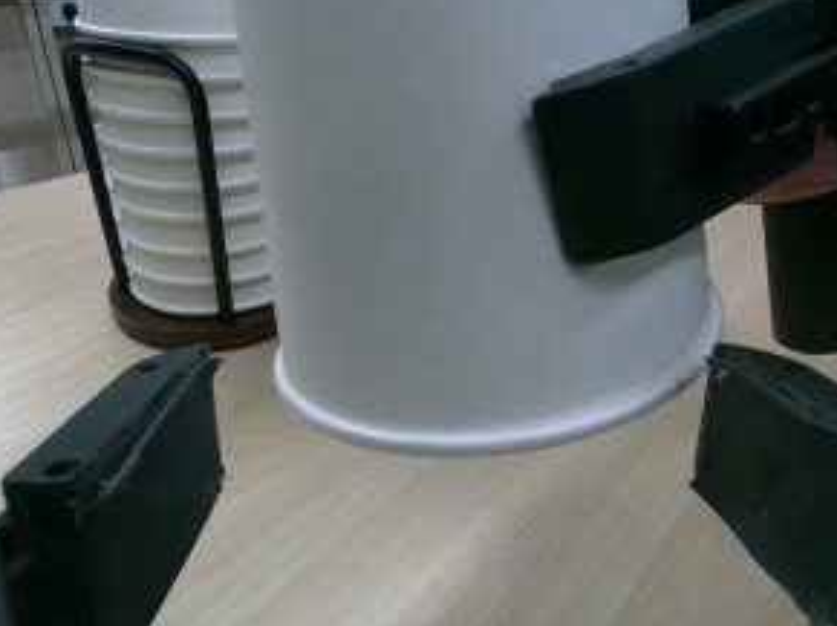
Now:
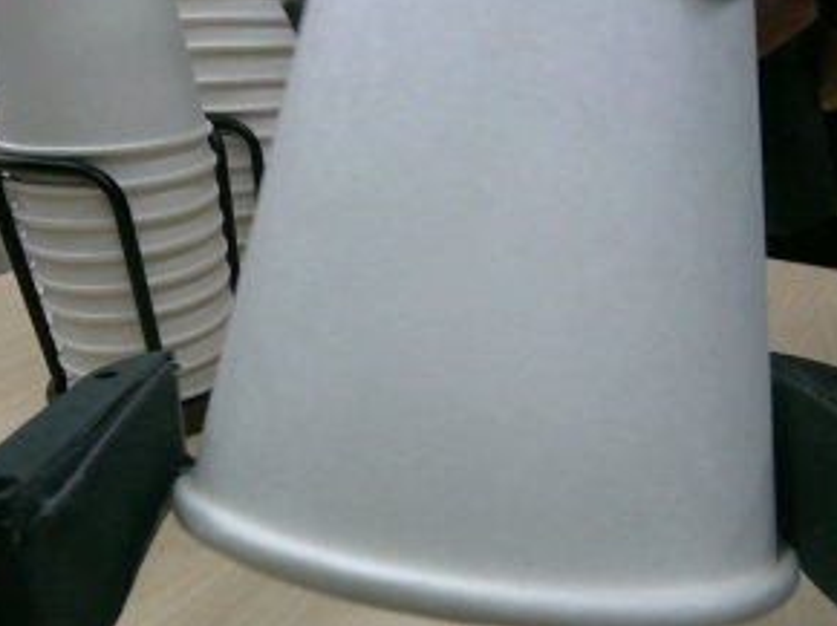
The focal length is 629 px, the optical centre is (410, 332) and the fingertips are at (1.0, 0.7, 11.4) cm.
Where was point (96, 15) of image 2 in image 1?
out of view
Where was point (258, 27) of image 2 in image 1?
out of view
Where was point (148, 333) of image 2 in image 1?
[214, 239]
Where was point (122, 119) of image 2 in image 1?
[205, 7]
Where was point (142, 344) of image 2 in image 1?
[208, 249]
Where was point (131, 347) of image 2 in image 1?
[196, 250]
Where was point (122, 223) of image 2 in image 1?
[198, 120]
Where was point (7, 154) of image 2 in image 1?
[87, 36]
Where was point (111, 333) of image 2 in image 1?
[177, 234]
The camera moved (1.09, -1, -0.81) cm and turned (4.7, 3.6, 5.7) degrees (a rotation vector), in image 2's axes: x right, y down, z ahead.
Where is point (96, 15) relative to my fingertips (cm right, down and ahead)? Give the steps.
In image 1: out of view, so can't triangulate
Depth by eye ≈ 22.5 cm
Right of the camera ≈ -11.3 cm
Down from the camera ≈ -11.5 cm
Offset = (right, down, depth) - fingertips = (-11.3, -11.5, 22.5) - (1.0, 0.7, 11.4) = (-12.3, -12.2, 11.1) cm
Between the fingers? no
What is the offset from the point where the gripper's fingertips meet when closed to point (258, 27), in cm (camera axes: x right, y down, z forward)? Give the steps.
In image 1: out of view, so can't triangulate
Depth by eye ≈ 29.9 cm
Right of the camera = (x - centre x) · depth / focal length = (258 - 410) · 29.9 / 629 = -7.2 cm
Down from the camera = (y - centre y) · depth / focal length = (27 - 332) · 29.9 / 629 = -14.5 cm
Offset = (right, down, depth) - fingertips = (-7.2, -14.5, 29.9) - (1.0, 0.7, 11.4) = (-8.2, -15.2, 18.5) cm
Between the fingers? no
